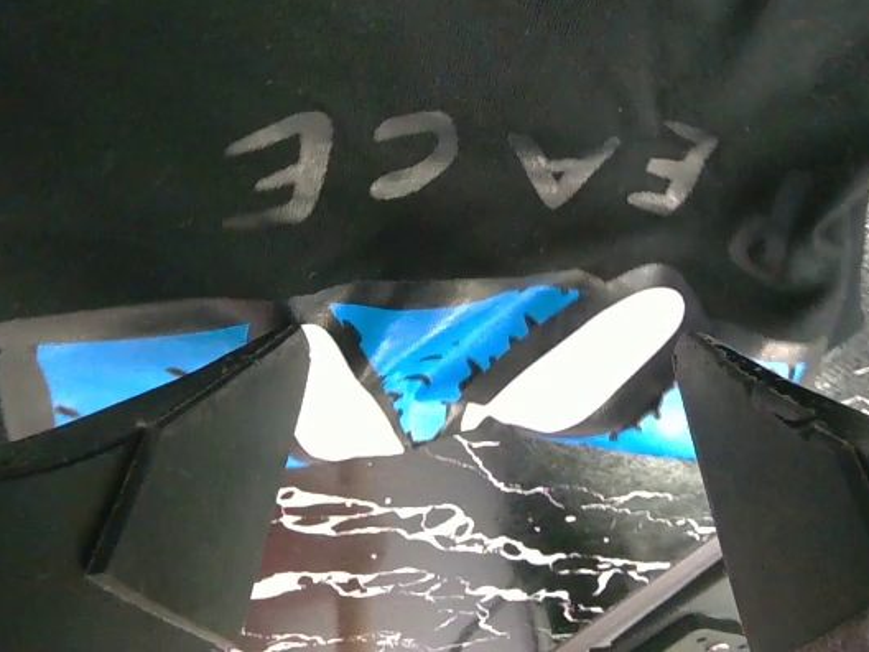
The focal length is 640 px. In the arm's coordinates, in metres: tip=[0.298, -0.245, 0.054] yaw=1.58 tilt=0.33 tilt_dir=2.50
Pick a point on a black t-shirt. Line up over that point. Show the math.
Black t-shirt: at (274, 83)
Going straight down, the gripper lands at: (484, 315)
Error right in the picture ≈ -0.038 m
Error up in the picture ≈ 0.061 m
Picture right, in the arm's axes = (cos(yaw), sin(yaw)) = (cos(1.58), sin(1.58)) = (-0.009, 1.000)
Picture up, in the arm's axes = (-sin(yaw), cos(yaw)) = (-1.000, -0.009)
Move = error right * picture right + error up * picture up = -0.038 * (-0.009, 1.000) + 0.061 * (-1.000, -0.009) = (-0.061, -0.039) m
New position = tip + move = (0.298, -0.245) + (-0.061, -0.039) = (0.237, -0.284) m
Distance to move = sqrt((-0.061)^2 + (-0.039)^2) = 0.072 m
Lined up to begin with (within 0.02 m)? 0.072 >= 0.02, so no
